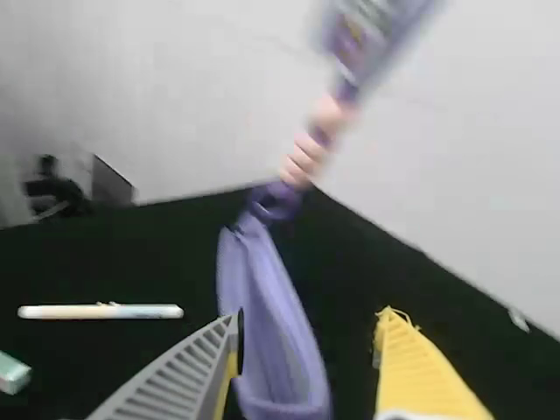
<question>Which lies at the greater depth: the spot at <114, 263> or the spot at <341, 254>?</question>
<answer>spot at <341, 254></answer>
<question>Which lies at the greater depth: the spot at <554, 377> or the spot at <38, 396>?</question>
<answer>spot at <554, 377></answer>
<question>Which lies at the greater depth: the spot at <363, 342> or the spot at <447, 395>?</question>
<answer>spot at <363, 342></answer>
